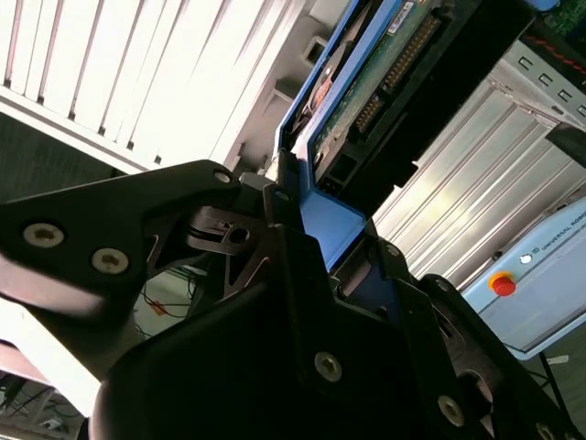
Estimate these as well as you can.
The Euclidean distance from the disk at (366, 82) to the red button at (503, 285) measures 19.8 inches.
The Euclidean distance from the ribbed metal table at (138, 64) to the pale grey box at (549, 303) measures 27.4 inches.
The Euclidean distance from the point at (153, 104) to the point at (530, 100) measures 16.4 inches.
